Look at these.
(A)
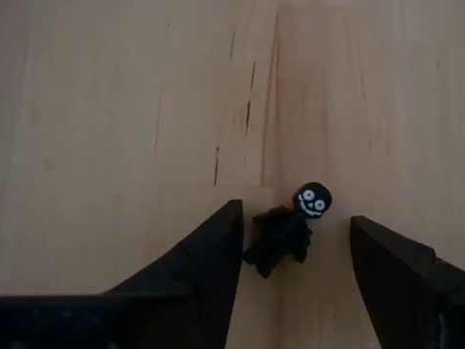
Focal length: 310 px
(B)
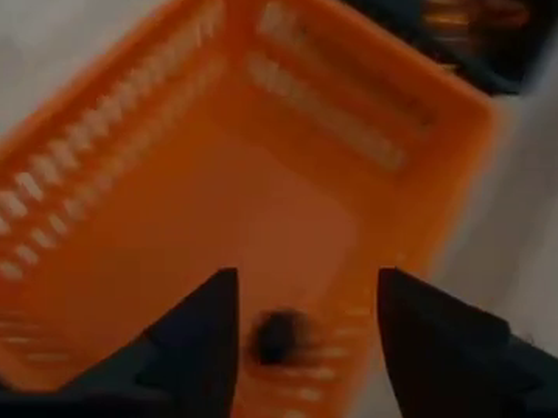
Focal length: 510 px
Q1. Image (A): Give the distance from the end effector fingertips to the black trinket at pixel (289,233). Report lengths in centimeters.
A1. 1.5 cm

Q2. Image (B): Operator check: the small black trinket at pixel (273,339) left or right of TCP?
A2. left

